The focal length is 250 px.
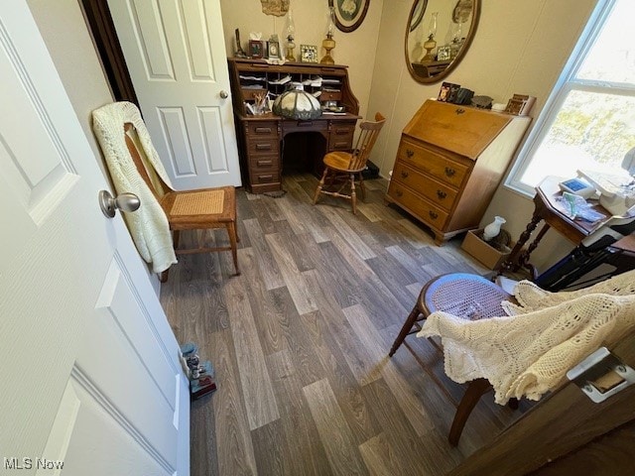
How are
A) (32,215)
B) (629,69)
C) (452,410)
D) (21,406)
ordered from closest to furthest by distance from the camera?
(21,406) < (32,215) < (452,410) < (629,69)

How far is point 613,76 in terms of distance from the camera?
4.96 feet

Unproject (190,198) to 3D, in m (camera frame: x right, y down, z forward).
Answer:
(-0.86, -0.27, 1.71)

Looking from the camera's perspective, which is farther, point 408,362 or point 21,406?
point 408,362

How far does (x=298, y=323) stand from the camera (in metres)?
1.48

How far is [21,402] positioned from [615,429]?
2.44 ft

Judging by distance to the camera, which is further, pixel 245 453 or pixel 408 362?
pixel 408 362

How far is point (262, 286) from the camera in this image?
1705 mm

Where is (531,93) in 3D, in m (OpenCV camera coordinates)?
(1.53, -1.03, 1.81)

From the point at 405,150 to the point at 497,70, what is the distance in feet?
2.78

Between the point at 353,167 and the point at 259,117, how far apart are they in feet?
3.36

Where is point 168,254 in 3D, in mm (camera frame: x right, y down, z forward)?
(-908, 100, 1535)

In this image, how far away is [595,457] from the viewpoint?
1.26ft

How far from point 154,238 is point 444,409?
1724 mm

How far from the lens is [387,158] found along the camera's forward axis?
3.23 metres

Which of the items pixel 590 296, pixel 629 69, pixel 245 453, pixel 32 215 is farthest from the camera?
pixel 629 69

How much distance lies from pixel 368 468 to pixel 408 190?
2.05m

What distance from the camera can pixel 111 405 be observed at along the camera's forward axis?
0.47m

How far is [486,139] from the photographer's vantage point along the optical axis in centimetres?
178

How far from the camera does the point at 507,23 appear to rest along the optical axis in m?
1.82

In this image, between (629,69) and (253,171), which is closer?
(629,69)

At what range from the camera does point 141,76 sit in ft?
6.57

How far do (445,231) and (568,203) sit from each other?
829 mm
